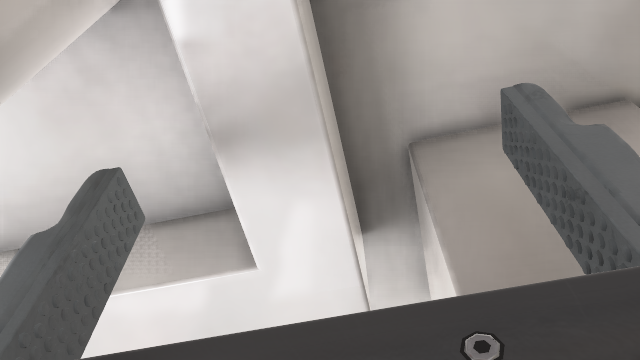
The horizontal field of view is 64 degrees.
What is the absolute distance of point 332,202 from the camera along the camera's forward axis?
186 mm

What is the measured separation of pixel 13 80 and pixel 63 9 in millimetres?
24

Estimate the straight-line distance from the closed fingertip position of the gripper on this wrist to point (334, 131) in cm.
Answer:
5.5

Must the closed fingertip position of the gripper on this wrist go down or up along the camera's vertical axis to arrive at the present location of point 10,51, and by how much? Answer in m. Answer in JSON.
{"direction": "up", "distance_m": 0.018}

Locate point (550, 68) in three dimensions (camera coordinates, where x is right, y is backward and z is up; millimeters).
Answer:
(100, -223, 48)

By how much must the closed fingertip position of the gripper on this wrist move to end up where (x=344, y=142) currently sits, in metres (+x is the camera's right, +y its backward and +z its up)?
(0.014, -0.088, 0.011)

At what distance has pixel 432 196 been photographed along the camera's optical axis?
0.20m

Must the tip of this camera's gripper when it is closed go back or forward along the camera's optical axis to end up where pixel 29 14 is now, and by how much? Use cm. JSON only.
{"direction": "back", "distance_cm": 4.9}

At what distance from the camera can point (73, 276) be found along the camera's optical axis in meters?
0.12

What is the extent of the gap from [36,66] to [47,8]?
15 millimetres

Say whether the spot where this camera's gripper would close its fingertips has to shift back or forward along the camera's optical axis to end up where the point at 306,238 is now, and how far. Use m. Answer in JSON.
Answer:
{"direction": "forward", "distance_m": 0.042}

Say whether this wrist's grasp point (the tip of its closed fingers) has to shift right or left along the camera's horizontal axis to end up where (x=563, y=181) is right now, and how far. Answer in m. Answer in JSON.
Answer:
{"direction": "right", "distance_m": 0.054}

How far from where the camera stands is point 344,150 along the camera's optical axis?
0.798ft

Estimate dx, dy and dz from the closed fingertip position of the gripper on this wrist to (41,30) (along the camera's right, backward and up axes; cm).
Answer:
(-5.8, 4.1, 2.6)

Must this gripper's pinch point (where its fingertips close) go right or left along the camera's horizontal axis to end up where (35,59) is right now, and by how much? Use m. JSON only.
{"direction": "left", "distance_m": 0.061}

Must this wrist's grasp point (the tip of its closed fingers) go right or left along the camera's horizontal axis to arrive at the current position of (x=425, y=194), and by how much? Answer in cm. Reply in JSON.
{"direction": "right", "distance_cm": 4.4}

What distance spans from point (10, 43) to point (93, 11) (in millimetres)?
55

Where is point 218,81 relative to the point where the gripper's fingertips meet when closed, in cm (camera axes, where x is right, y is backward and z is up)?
(-2.9, -1.0, 2.4)

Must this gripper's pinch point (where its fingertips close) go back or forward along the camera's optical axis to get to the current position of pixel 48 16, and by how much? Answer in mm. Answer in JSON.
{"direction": "back", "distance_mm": 39}

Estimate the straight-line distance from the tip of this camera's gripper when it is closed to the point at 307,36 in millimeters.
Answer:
40
